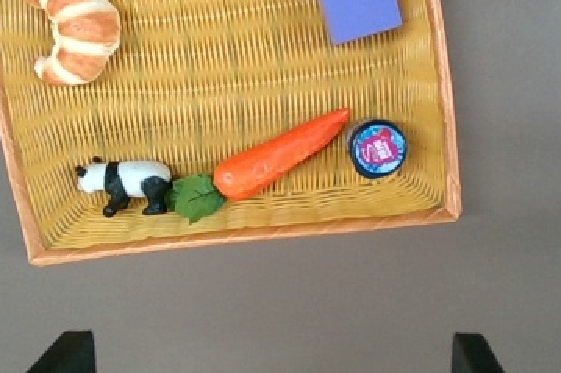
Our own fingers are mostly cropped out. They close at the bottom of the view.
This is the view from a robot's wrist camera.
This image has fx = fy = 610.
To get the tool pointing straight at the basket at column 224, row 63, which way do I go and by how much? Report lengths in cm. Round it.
7 centimeters left, 10 centimeters up
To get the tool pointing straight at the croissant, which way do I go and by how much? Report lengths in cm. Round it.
19 centimeters left, 13 centimeters up
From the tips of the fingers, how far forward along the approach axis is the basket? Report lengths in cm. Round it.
43 centimeters
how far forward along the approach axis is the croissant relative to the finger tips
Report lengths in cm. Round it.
38 centimeters
